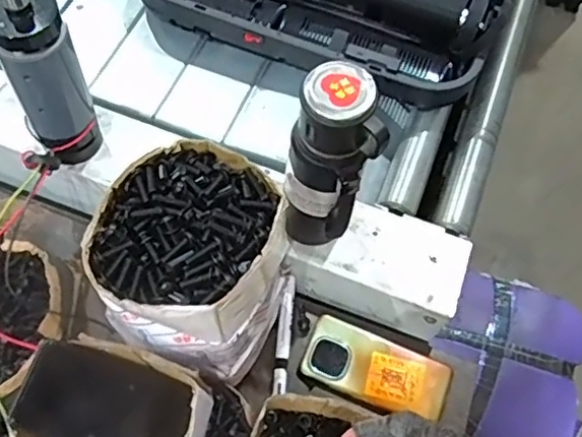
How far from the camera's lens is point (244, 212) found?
19.58 inches

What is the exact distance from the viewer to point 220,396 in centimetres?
59.7

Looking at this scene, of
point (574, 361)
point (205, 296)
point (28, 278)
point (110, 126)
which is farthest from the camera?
point (574, 361)

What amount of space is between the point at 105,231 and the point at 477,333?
0.794m

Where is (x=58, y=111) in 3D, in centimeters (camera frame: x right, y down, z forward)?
(-25.4, -11.7, 64.9)

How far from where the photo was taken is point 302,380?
68.4cm

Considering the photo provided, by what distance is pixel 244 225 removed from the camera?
0.489 meters

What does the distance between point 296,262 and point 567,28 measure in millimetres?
1640

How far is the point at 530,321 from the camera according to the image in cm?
109.9

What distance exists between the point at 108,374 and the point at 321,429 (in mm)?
247

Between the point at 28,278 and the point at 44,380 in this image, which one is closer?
the point at 44,380

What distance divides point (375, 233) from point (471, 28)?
1.008 ft

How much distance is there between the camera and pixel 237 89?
2.608 ft

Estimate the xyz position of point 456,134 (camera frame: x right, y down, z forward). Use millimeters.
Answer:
(216, -109, 790)

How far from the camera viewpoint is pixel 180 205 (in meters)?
0.495

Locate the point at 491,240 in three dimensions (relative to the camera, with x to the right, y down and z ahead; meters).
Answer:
(0.495, 0.054, 1.501)

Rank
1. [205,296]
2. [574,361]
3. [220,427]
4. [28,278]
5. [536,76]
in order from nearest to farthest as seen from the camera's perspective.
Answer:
1. [205,296]
2. [220,427]
3. [28,278]
4. [574,361]
5. [536,76]

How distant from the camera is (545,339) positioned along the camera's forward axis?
1.088 meters

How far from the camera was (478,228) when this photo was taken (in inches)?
59.09

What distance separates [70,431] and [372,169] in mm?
478

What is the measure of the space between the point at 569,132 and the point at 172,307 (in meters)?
1.568

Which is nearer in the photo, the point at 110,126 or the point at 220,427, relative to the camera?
the point at 220,427

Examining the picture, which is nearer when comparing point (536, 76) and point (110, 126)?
point (110, 126)
